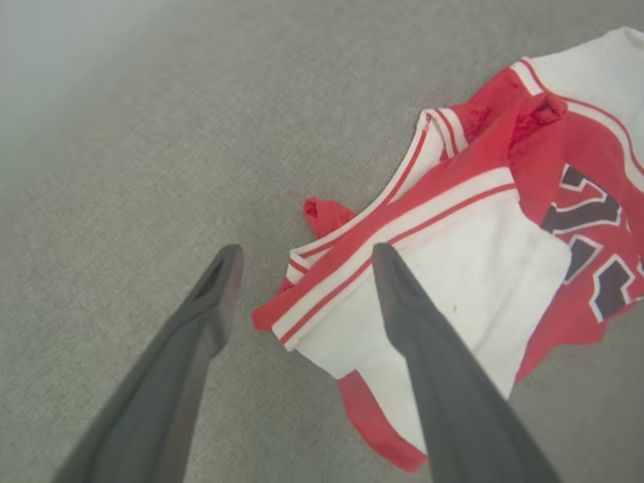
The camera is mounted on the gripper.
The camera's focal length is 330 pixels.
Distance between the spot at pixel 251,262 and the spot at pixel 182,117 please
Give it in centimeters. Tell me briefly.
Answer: Somewhere around 12.6 cm.
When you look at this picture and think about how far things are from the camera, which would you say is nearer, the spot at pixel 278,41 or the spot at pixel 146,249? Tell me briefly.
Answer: That would be the spot at pixel 146,249.
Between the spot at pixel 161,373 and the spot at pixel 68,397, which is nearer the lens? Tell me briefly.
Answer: The spot at pixel 161,373, by the look of it.
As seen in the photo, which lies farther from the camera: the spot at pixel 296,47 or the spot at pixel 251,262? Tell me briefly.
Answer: The spot at pixel 296,47, by depth.
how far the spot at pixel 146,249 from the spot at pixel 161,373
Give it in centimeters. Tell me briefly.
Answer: It's about 17.9 cm.
